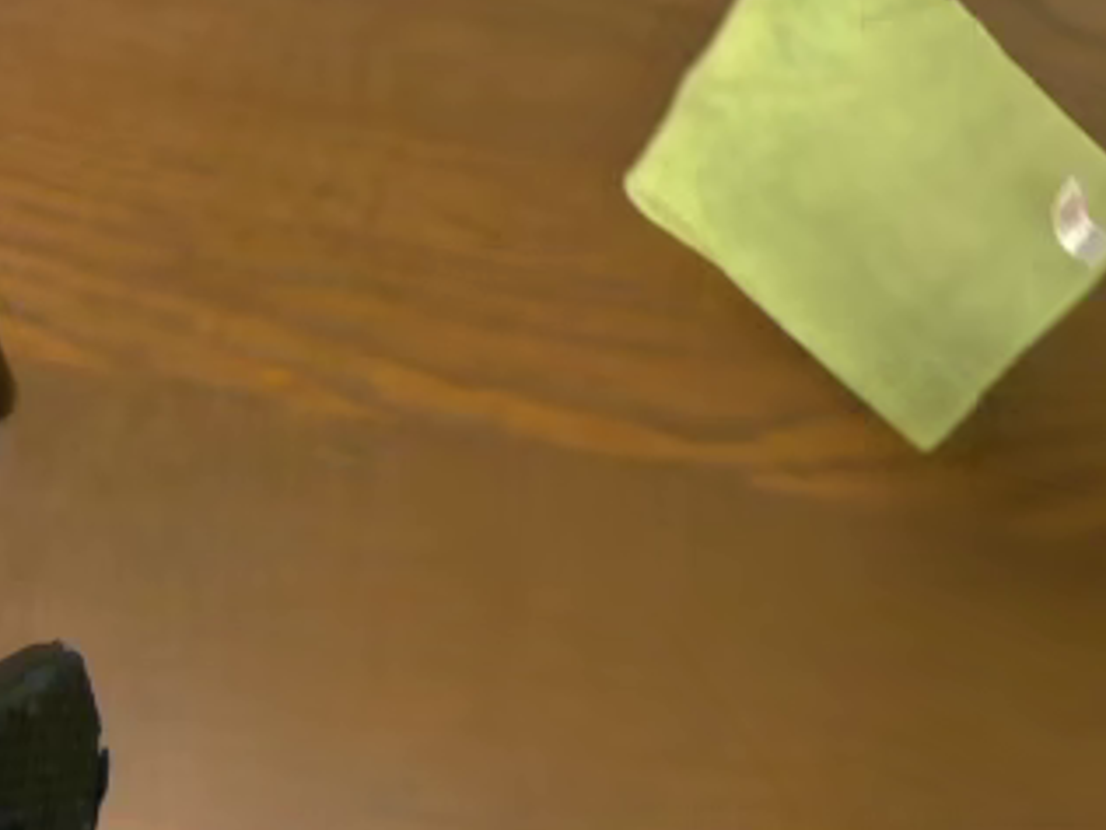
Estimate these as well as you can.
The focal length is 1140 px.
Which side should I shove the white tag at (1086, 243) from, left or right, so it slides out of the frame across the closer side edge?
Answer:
left
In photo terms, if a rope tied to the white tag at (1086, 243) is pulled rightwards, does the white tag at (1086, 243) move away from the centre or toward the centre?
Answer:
away from the centre
